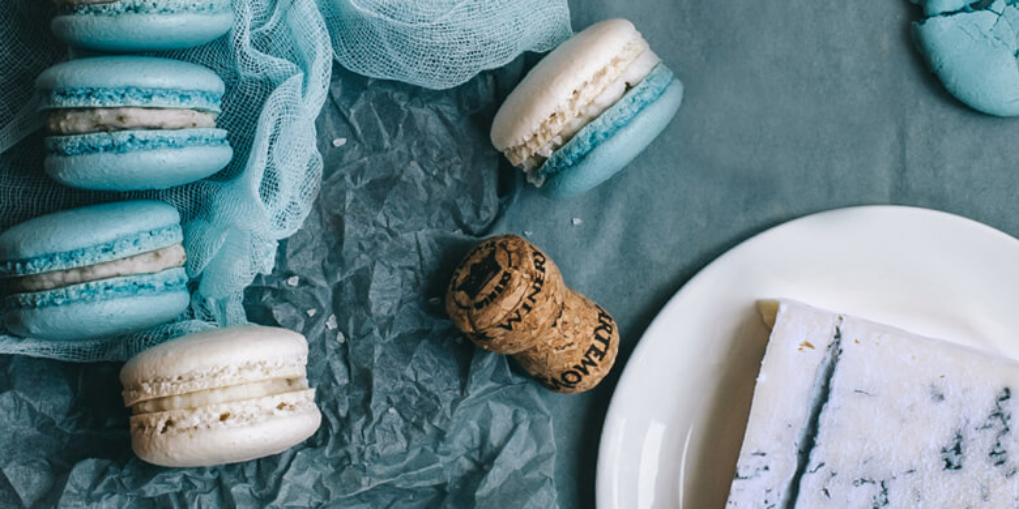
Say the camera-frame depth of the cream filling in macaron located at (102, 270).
292 millimeters

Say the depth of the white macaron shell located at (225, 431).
292 millimeters

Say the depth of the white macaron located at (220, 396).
295 millimeters

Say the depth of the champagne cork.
306 millimeters

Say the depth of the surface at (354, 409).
331 millimeters

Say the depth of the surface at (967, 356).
334 millimeters

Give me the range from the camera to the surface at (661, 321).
340 millimeters

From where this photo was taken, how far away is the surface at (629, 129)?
314 millimeters

